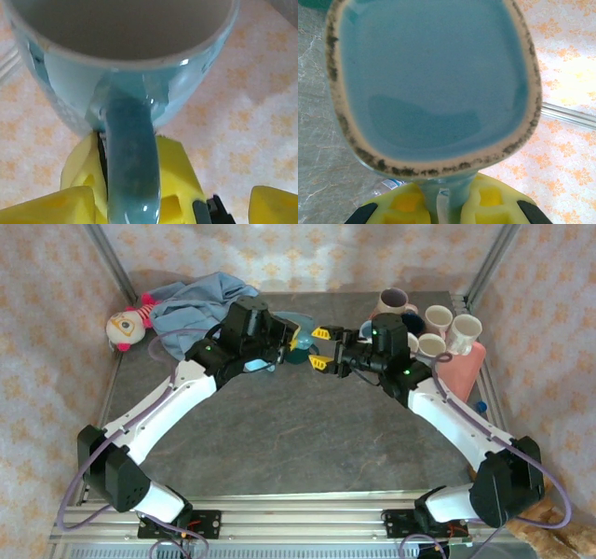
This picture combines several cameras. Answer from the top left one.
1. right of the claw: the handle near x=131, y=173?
no
